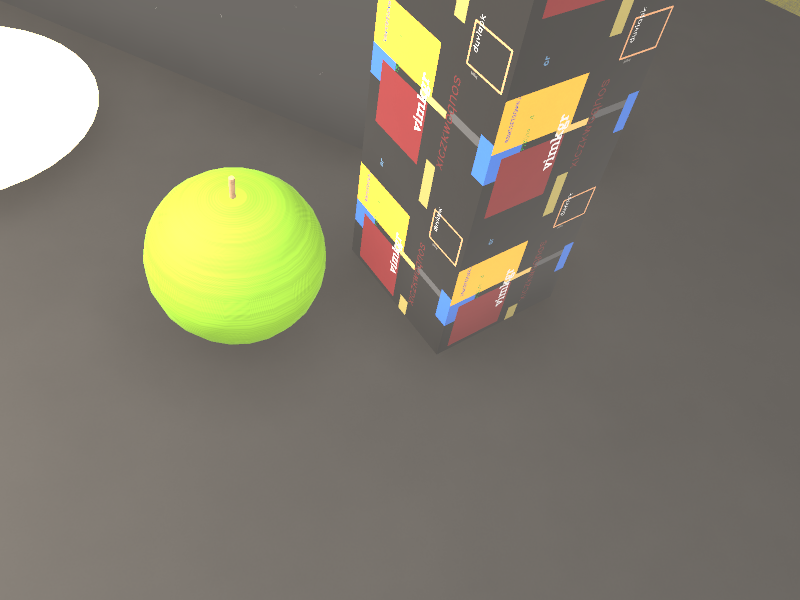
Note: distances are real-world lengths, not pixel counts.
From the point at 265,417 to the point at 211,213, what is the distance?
90 mm

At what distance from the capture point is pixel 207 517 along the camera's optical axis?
299mm

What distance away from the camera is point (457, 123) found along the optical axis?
0.274 metres

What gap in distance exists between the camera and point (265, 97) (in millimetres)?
448

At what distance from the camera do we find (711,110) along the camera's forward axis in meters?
0.509

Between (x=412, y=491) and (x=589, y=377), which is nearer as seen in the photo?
(x=412, y=491)

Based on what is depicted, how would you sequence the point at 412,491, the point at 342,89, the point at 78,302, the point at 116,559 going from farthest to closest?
the point at 342,89 > the point at 78,302 > the point at 412,491 > the point at 116,559

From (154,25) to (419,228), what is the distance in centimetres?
23.2

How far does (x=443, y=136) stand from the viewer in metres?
0.285

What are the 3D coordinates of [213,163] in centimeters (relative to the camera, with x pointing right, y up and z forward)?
(-10.2, 7.5, 42.2)

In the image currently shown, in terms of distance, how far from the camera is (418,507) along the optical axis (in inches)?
12.29

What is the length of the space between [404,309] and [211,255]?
105mm

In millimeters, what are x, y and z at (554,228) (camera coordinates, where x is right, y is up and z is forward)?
(67, 31, 336)

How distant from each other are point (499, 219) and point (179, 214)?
0.126 meters

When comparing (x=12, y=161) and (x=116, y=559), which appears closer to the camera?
(x=116, y=559)

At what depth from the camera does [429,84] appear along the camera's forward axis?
0.280m

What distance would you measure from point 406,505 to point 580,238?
185 mm

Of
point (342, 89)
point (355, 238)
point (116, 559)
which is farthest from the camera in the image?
point (342, 89)

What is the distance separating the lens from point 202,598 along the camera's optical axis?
281 mm

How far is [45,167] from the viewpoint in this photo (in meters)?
0.385

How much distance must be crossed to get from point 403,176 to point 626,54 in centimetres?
9.9

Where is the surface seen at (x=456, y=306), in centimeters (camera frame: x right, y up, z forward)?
(2.4, -0.3, 33.5)

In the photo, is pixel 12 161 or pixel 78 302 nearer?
pixel 78 302
